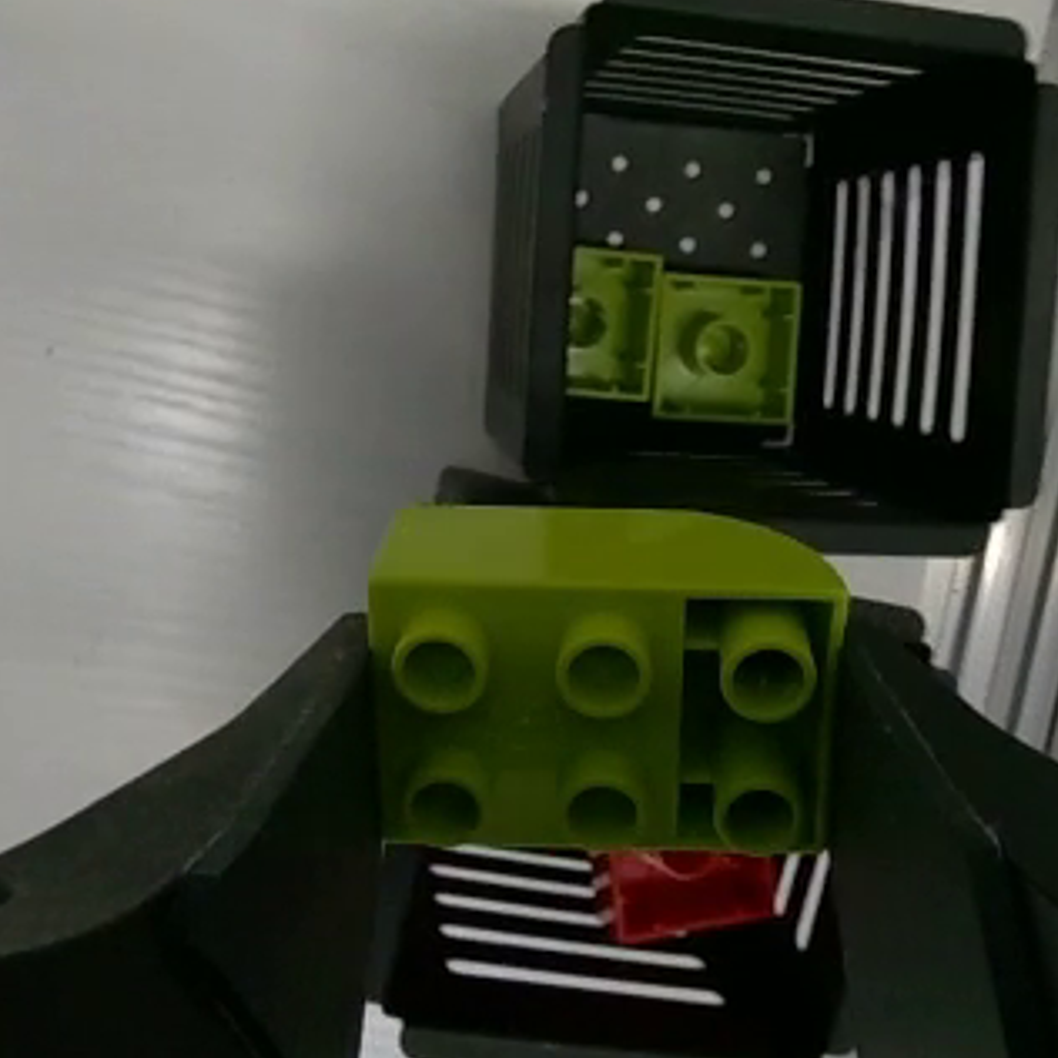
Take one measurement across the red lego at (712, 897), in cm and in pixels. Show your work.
True size: about 3.2 cm
Endpoints: (604, 897), (778, 897)
Size in the image = 778 - 604 = 174 px
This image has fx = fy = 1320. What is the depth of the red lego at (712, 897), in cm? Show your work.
Depth = focal length * true size / size in the image = 1320 * 3.2 / 174 = 24.3 cm
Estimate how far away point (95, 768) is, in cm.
29.2
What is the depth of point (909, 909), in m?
0.093
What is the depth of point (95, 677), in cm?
28.9
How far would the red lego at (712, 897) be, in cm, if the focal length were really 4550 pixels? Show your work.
Depth = focal length * true size / size in the image = 4550 * 3.2 / 174 = 83.7 cm
